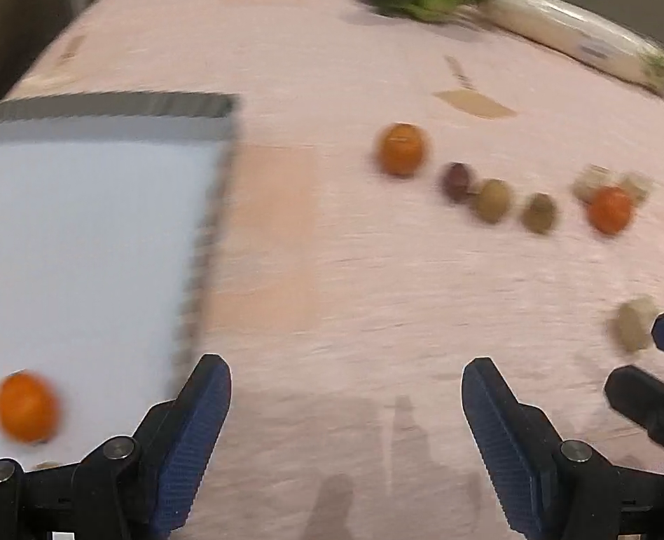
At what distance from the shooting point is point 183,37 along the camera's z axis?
35.6 cm

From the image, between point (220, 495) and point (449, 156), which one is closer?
point (220, 495)

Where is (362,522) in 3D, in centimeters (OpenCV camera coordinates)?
(1.2, 10.6, 15.9)

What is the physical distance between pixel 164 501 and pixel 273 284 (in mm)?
154

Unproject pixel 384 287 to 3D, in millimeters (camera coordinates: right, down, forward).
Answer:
(27, 9, 226)

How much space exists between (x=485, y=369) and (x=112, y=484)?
9.1 centimetres

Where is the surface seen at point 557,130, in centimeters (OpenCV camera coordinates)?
(20.7, -12.8, 34.2)

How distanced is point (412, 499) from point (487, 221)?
0.572 feet

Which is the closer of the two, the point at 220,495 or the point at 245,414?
the point at 220,495

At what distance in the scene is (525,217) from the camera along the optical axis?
26.2 cm

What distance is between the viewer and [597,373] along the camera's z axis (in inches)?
8.20

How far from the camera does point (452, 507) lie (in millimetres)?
165

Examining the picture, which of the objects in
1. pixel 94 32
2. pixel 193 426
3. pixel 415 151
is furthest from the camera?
pixel 94 32

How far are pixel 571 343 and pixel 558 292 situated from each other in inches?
1.36

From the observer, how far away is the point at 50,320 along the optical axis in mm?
188

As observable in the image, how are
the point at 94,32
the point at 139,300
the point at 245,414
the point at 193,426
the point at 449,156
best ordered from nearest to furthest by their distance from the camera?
the point at 193,426
the point at 245,414
the point at 139,300
the point at 449,156
the point at 94,32

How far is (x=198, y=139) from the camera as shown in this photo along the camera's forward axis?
0.868ft

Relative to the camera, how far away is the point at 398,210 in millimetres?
258

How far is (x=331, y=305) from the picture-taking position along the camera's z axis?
216mm

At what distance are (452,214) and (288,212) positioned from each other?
102 mm

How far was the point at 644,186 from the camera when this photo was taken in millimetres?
288

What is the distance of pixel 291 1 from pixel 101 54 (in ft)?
0.725

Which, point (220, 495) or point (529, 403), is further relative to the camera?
point (529, 403)
